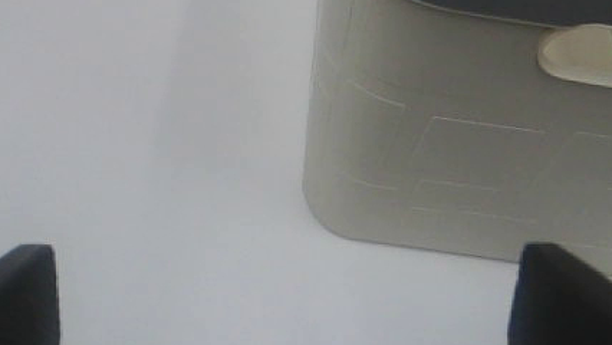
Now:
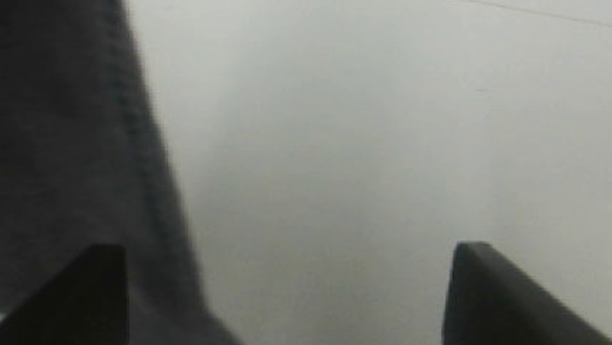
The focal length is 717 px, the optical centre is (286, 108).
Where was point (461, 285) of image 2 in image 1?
on the gripper
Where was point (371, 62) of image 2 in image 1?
out of view
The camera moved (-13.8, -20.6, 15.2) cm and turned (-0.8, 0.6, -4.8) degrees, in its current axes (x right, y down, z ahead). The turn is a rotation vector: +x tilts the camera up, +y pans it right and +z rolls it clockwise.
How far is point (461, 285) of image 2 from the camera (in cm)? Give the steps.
In image 1: it moves with the camera, so can't triangulate
Depth ~ 11.0 cm
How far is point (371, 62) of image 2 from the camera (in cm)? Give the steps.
In image 1: out of view, so can't triangulate
Depth ~ 43.9 cm
